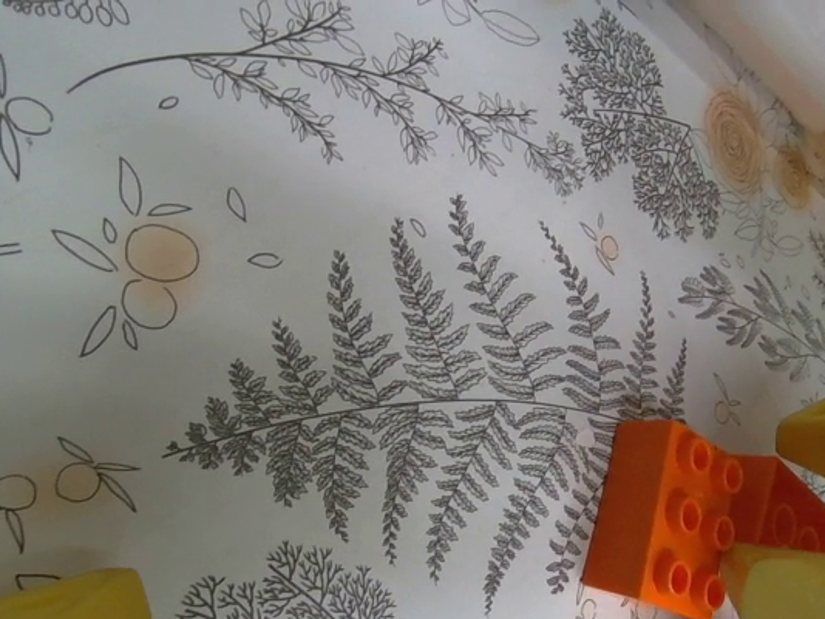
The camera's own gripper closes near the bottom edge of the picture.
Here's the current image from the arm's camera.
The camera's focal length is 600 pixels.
### gripper has to go left to reach the small orange plastic brick near <663, 533>?
no

### gripper has to go left to reach the orange lego near <776, 510>?
no

### How far is the small orange plastic brick near <663, 533> beyond where the jaws currently end, along the gripper axis?
0.051m

### how far till the fingertips are even with the orange lego near <776, 510>
0.070m

